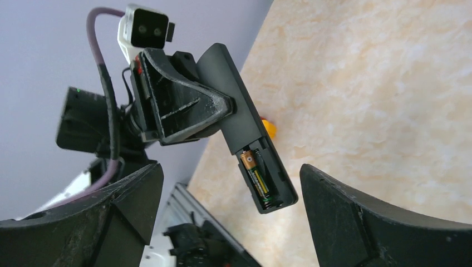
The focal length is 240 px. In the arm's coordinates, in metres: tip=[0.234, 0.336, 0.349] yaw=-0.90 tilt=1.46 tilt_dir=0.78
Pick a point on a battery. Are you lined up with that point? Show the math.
Battery: pixel (248, 159)
Where the gripper would land if lowered straight down: (278, 188)
Gap right in the image: about -0.015 m
Gap up in the image: about 0.022 m
Image right, in the arm's axes = (cos(yaw), sin(yaw)) = (cos(-0.90), sin(-0.90)) = (0.622, -0.783)
Image up, in the arm's axes = (-sin(yaw), cos(yaw)) = (0.783, 0.622)
Move = gap right * image right + gap up * image up = -0.015 * (0.622, -0.783) + 0.022 * (0.783, 0.622) = (0.008, 0.025) m
Target = tip + move = (0.234, 0.336) + (0.008, 0.025) = (0.242, 0.361) m
Length of the move = sqrt(0.008^2 + 0.025^2) = 0.026 m
Lined up (within 0.02 m)? 0.026 >= 0.02, so no
